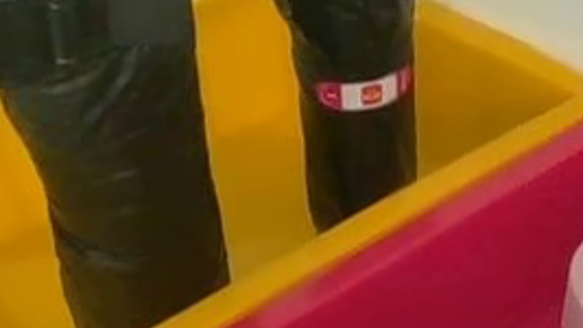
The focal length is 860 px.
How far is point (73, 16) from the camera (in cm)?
18.5
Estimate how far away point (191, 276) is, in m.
0.265
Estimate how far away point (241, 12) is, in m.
0.379
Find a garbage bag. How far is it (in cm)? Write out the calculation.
Pixel: (110, 127)
Opposite edges: (15, 128), (195, 69)
Size in pixels = √((195 - 15)² + (128 - 69)²) = 189 px
Physical size ≈ 4.9 cm
Depth = focal length · physical size / size in pixels = 860 · 4.9 / 189 = 22.3 cm
